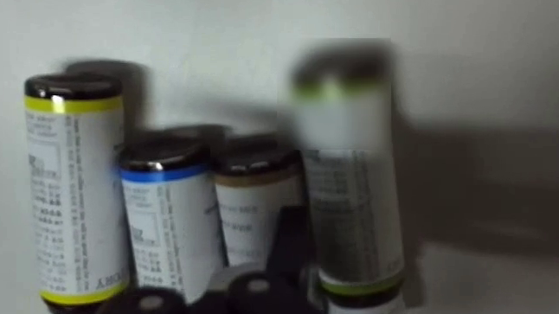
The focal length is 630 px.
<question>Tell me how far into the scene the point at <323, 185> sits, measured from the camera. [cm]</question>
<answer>~16 centimetres</answer>
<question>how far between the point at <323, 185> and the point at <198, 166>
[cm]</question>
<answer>~3 centimetres</answer>
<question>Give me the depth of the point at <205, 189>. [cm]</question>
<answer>~17 centimetres</answer>
